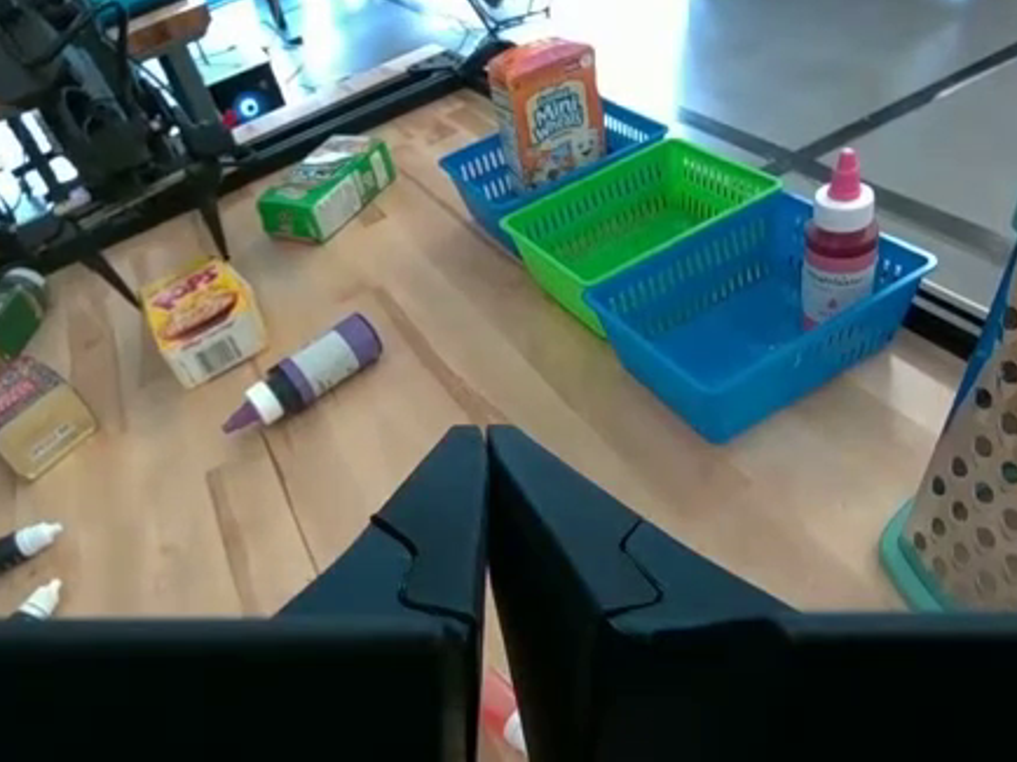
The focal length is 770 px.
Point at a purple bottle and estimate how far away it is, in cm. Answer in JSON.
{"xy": [343, 350], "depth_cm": 51.6}
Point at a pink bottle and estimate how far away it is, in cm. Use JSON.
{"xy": [842, 233], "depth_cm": 38.3}
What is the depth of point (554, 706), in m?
0.073
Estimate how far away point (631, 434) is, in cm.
43.1
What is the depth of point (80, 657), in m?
0.035
